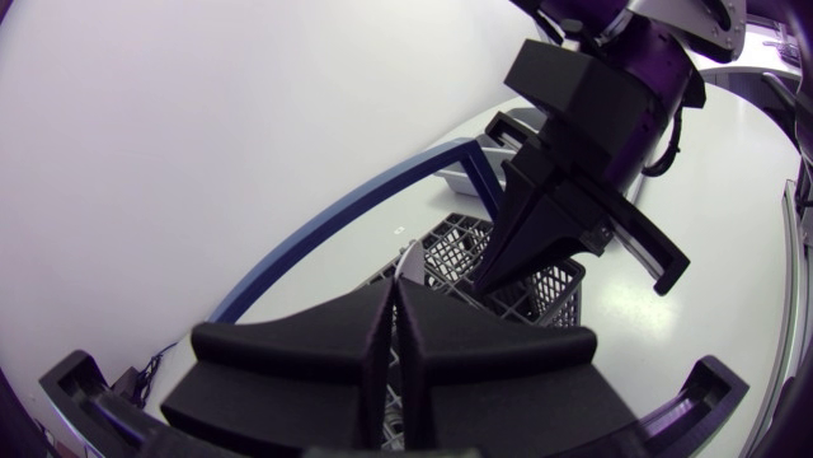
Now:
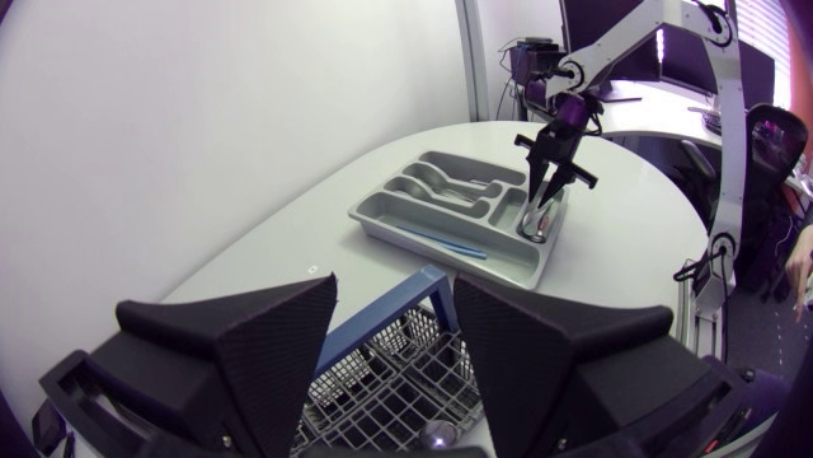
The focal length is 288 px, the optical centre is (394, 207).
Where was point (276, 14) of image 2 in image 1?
[338, 8]
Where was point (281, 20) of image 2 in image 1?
[345, 12]
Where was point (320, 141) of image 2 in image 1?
[408, 117]
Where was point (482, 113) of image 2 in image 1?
hidden
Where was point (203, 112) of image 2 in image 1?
[287, 101]
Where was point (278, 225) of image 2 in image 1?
hidden
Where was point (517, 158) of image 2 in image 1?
hidden
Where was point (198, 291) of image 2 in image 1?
hidden
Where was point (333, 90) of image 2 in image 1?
[412, 68]
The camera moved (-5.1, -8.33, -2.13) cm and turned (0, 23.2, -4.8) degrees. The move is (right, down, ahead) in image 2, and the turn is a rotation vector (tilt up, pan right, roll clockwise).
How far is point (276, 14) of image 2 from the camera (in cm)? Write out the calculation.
In image 1: (338, 8)
Lens distortion: too large to triangulate
Estimated depth: about 55.7 cm
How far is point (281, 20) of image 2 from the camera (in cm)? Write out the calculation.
In image 1: (345, 12)
Lens distortion: too large to triangulate
Estimated depth: about 57.5 cm
